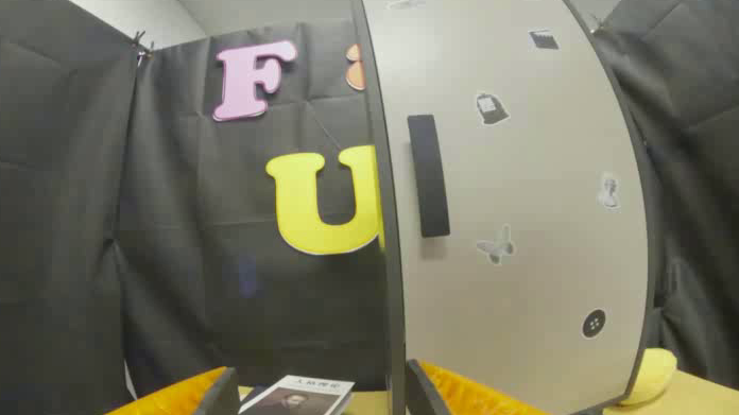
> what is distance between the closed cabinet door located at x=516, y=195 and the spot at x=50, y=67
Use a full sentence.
A straight line from the closed cabinet door located at x=516, y=195 to the spot at x=50, y=67 would be 123.3 cm long.
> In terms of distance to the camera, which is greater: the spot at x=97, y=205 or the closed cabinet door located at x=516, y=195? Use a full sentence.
As for the spot at x=97, y=205 and the closed cabinet door located at x=516, y=195, the farther away is the spot at x=97, y=205.
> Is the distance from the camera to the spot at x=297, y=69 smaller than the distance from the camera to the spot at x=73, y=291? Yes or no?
No
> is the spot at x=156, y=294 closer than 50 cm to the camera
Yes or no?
No
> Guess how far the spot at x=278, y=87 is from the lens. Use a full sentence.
The range from the camera to the spot at x=278, y=87 is 107.5 cm.
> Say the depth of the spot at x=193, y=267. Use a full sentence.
The spot at x=193, y=267 is at a depth of 93.1 cm.
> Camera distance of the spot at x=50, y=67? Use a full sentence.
From the lens, the spot at x=50, y=67 is about 59.1 cm away.
